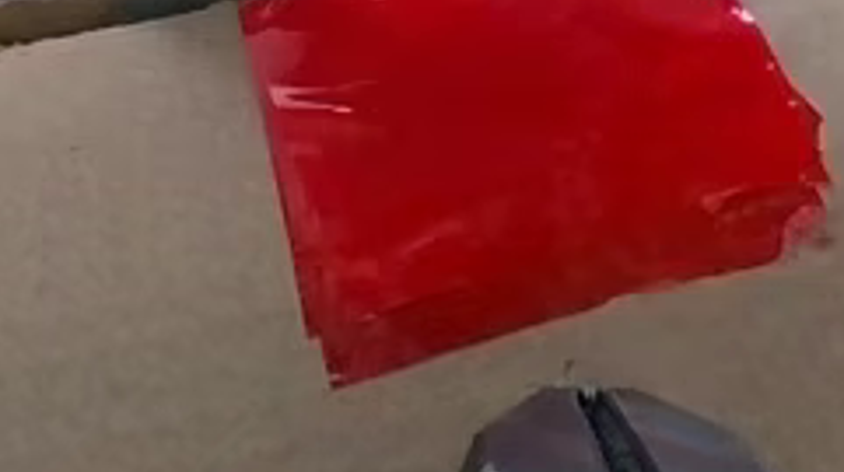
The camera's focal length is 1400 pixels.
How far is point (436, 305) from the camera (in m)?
0.112
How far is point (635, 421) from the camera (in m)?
0.093
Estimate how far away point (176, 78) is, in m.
0.127
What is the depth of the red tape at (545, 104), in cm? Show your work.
Actual size ≈ 4.6 cm
Endpoints: (279, 182), (763, 42)
Apparent size = √((763 - 279)² + (182 - 42)²) = 504 px
Depth = focal length · actual size / apparent size = 1400 · 4.6 / 504 = 12.8 cm
